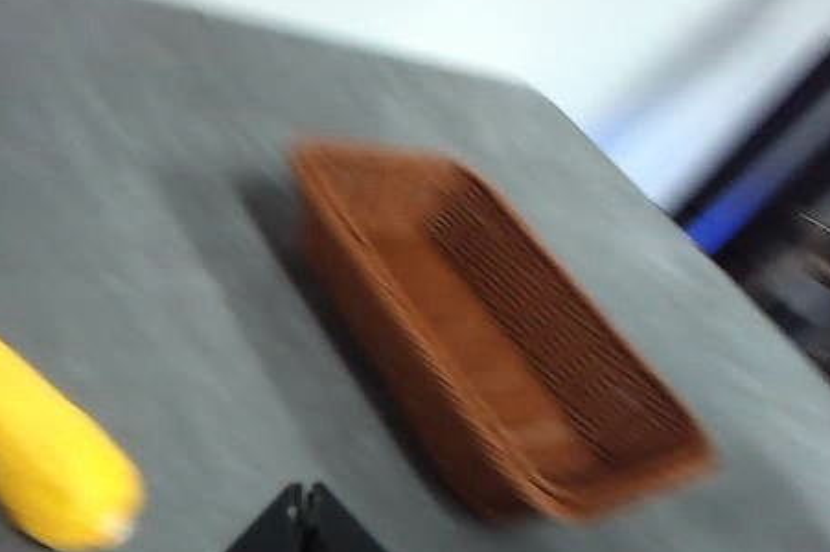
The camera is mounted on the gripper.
Q1. How long is the brown wicker basket please?
A1. 0.288 m.

